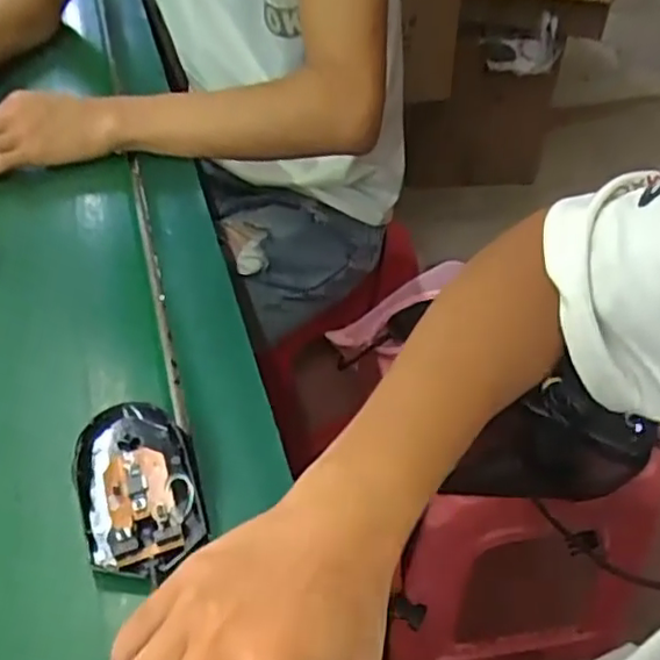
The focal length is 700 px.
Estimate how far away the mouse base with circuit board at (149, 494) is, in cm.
39.1
